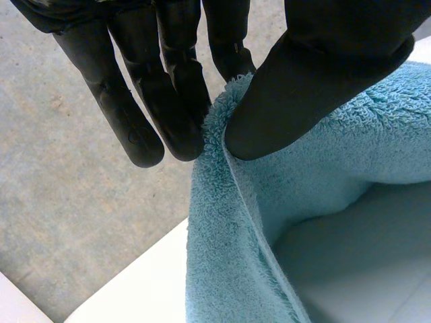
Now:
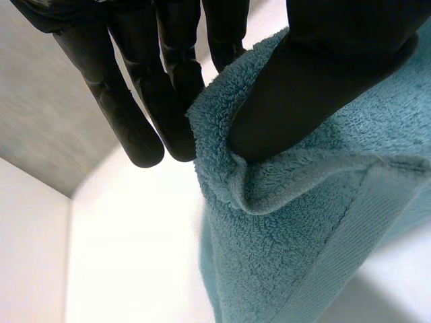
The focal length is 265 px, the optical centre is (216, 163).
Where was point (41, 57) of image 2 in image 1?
[69, 179]
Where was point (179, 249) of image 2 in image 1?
out of view
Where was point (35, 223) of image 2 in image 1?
out of view
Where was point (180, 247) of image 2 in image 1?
out of view
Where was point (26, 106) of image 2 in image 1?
[43, 222]
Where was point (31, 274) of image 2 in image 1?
out of view
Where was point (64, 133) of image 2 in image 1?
[71, 251]
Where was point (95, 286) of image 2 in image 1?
out of view
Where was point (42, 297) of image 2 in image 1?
out of view
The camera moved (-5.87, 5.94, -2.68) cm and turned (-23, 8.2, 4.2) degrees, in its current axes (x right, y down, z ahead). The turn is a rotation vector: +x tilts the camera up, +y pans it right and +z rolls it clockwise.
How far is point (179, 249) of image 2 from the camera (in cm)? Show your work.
Match in image 1: out of view, so can't triangulate
Depth by eye ≈ 32.4 cm
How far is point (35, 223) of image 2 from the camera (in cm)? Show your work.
Match in image 1: out of view, so can't triangulate
Depth by eye ≈ 50.3 cm
